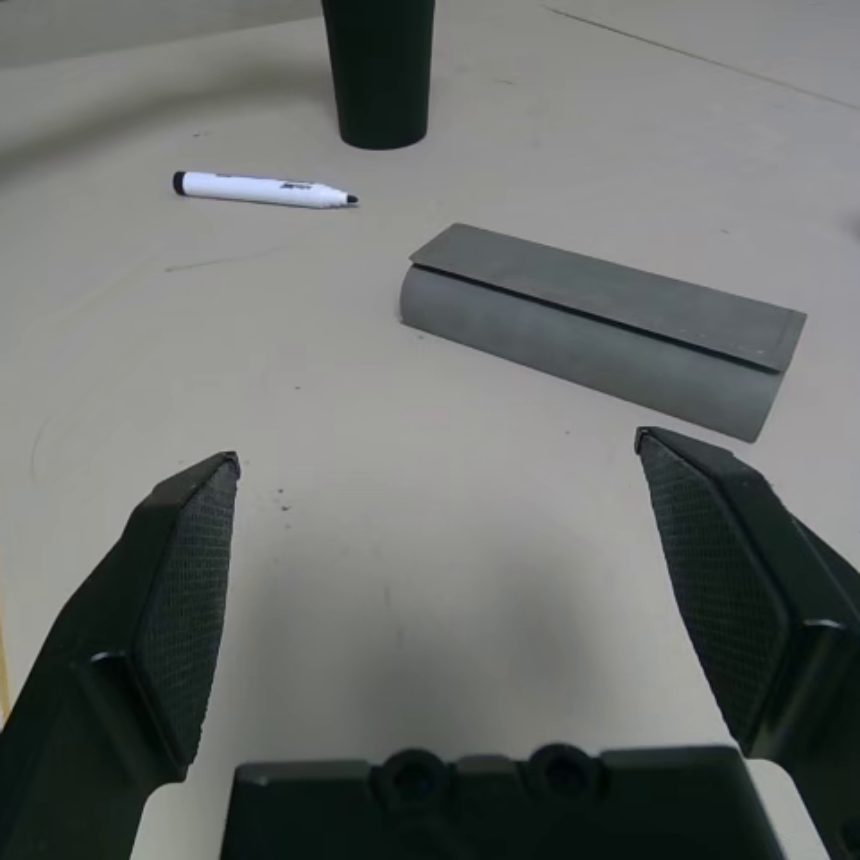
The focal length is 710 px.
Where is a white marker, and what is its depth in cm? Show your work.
Location: (251, 189)
Opposite edges: (173, 182), (357, 199)
Apparent span = sqrt((357 - 173)^2 + (199 - 182)^2) = 185 px
Physical span ≈ 11.3 cm
Distance = focal length * physical span / apparent span = 710 * 11.3 / 185 = 43.4 cm
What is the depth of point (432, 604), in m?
0.22
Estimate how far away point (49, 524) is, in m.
0.24
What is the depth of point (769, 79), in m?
0.54
